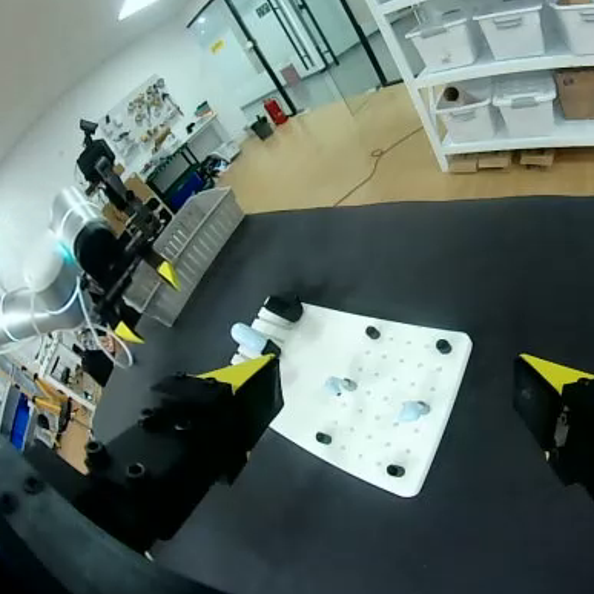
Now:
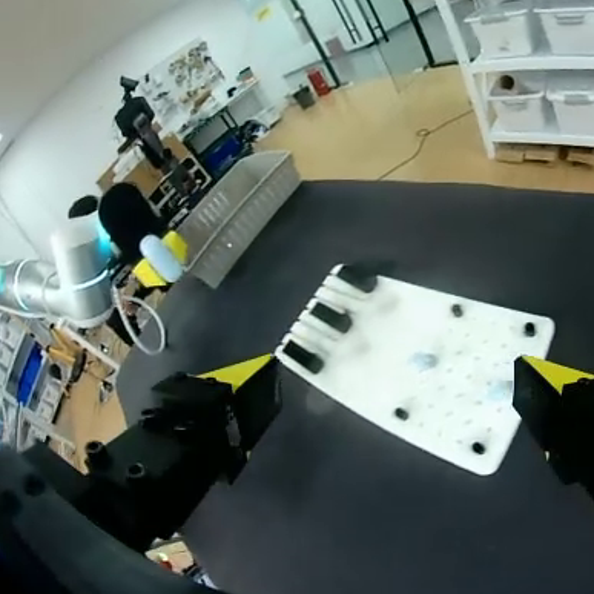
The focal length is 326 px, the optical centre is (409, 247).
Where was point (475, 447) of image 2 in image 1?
[390, 469]
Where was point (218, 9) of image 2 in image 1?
[173, 45]
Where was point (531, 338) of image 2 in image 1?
[447, 355]
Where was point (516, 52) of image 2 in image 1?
[458, 63]
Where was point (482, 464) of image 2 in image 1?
[403, 486]
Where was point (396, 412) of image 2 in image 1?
[318, 436]
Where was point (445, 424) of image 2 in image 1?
[366, 446]
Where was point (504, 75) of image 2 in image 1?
[448, 87]
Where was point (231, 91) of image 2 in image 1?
[190, 127]
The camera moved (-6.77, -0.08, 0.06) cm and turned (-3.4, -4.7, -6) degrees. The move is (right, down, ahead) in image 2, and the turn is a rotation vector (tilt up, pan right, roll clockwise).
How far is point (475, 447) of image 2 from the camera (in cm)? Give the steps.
Match in image 1: (390, 469)
Lens distortion: too large to triangulate
Estimated depth: about 22.6 cm
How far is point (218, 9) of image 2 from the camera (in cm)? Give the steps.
Match in image 1: (173, 45)
Lens distortion: too large to triangulate
Estimated depth: about 300.4 cm
